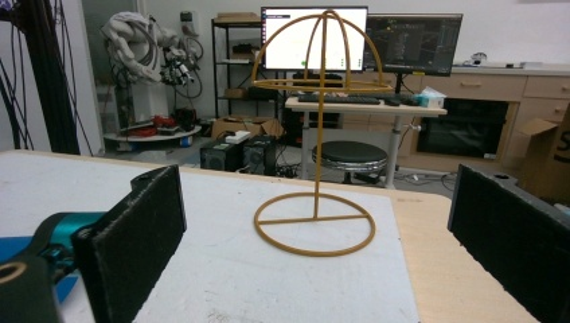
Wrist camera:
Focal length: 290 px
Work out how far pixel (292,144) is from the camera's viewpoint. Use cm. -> 300 centimetres or so.
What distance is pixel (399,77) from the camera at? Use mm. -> Its depth is about 1816 millimetres.
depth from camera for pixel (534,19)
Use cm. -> 244 centimetres, roughly.
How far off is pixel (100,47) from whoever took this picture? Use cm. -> 263 centimetres or so.
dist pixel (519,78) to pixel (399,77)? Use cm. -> Close to 103 centimetres.
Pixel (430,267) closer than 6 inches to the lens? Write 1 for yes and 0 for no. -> 0
